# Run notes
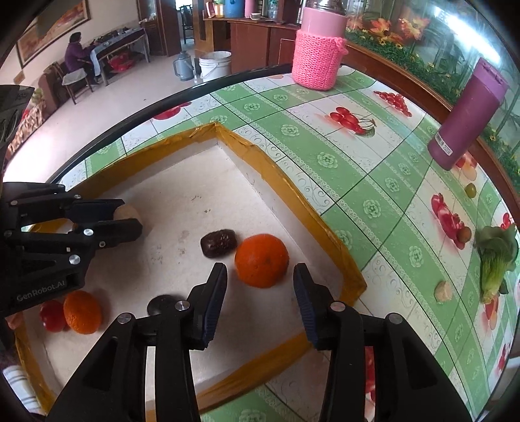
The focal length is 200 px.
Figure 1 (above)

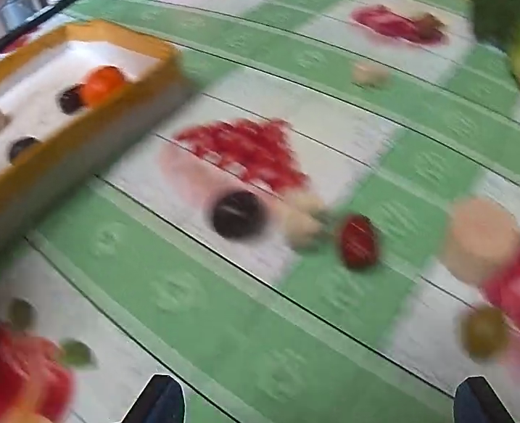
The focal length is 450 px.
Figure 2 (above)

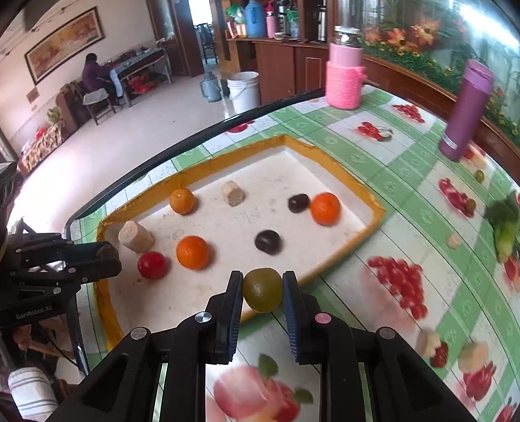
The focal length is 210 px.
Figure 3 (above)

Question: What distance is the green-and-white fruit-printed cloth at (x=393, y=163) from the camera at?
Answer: 28.8 centimeters

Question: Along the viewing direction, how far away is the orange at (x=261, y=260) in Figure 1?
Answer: 11.6 centimeters

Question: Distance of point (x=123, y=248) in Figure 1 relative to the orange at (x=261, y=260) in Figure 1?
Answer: 12.0 centimeters

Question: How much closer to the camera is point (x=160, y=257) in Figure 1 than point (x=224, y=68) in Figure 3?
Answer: 182.0 centimeters

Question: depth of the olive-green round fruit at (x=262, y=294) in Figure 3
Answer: 10.6 centimeters

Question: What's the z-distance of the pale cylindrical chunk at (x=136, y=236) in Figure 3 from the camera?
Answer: 21.2 centimeters

